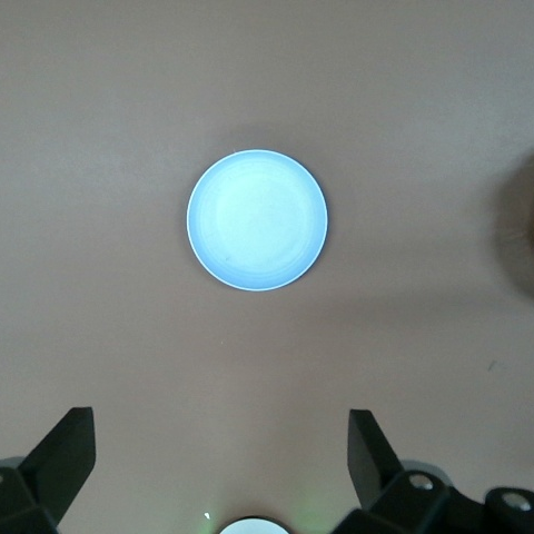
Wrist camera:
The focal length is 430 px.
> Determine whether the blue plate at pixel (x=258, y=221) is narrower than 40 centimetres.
Yep.
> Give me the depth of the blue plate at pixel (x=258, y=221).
Roughly 625 millimetres.
